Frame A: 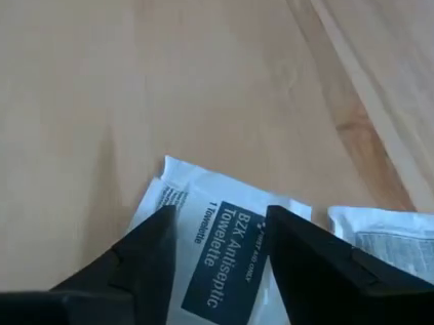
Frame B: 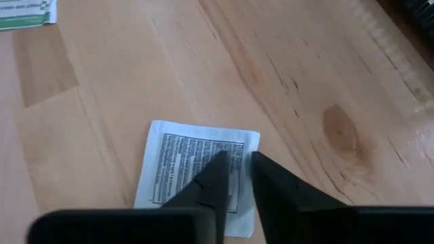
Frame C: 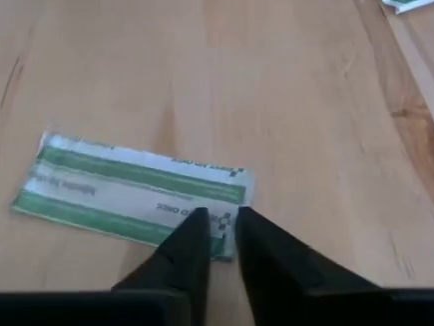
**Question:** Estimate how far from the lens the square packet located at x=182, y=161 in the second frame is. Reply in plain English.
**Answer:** Around 99 millimetres.

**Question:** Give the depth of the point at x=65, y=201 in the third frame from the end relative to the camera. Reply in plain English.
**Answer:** About 102 millimetres.

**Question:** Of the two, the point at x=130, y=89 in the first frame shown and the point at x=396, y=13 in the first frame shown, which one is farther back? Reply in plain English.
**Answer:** That would be the point at x=396, y=13 in the first frame shown.

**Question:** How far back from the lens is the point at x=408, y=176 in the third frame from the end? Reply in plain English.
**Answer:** Roughly 115 millimetres.

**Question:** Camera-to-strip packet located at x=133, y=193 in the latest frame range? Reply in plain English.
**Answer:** 80 millimetres.

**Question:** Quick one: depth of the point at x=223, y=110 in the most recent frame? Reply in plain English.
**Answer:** Close to 91 millimetres.

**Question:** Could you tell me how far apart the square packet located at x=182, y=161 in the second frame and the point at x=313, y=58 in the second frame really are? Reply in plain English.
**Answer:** Looks like 80 millimetres.

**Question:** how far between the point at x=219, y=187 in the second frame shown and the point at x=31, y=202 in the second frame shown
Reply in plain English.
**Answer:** It comes to 83 millimetres.

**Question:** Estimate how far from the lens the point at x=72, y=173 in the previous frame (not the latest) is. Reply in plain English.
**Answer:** It's about 94 millimetres away.

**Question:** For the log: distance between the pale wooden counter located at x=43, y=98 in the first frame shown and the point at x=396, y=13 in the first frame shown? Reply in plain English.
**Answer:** Roughly 152 millimetres in a straight line.

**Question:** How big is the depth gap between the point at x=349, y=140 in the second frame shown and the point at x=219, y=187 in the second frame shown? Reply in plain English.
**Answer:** The point at x=349, y=140 in the second frame shown sits 31 millimetres further back.

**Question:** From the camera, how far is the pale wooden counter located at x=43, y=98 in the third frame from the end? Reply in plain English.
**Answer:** Close to 118 millimetres.

